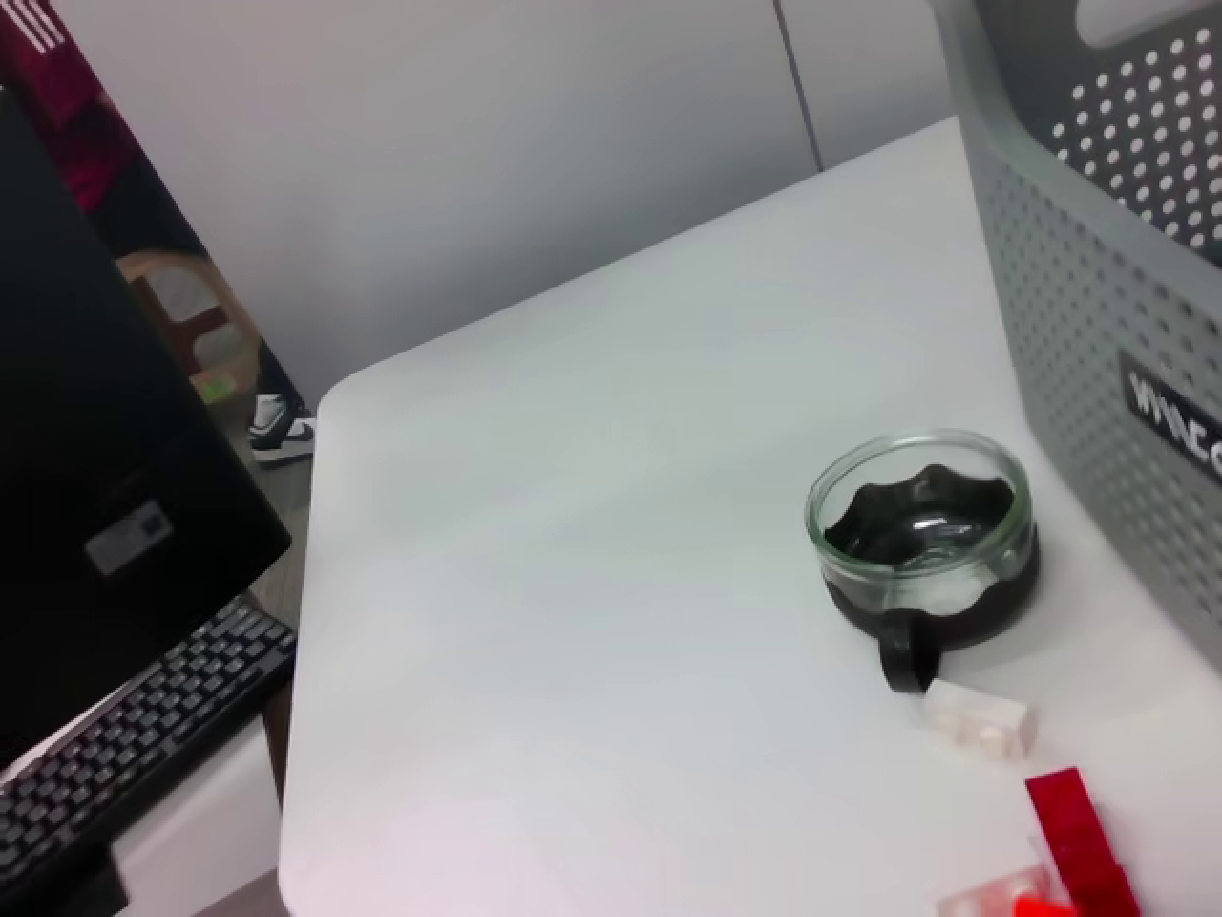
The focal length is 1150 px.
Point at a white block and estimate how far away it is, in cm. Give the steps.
Position in the image: (978, 721)
Edge pixels: (925, 707), (1034, 738)
Size in pixels = sqrt((1034 - 925)**2 + (738 - 707)**2) = 113 px
True size ~ 3.4 cm
Depth = focal length * true size / size in pixels = 1150 * 3.4 / 113 = 34.6 cm
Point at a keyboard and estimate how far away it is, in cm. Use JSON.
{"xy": [100, 778], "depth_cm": 79.0}
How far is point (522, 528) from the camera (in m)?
0.54
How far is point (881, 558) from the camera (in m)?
0.43
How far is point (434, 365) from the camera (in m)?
0.71
